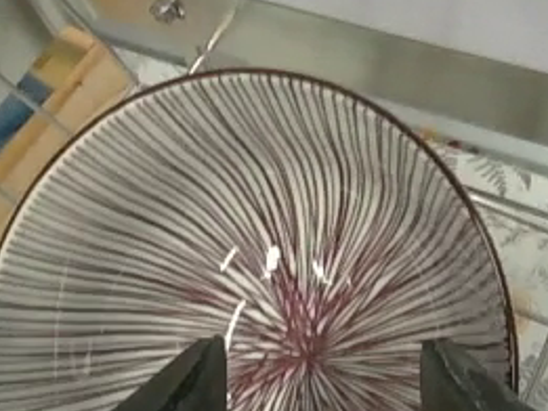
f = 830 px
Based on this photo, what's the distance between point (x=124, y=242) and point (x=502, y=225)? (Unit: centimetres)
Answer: 44.7 cm
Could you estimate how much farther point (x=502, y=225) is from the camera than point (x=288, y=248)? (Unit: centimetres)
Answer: 39.9 cm
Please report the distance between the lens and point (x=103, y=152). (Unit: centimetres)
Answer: 18.1 cm
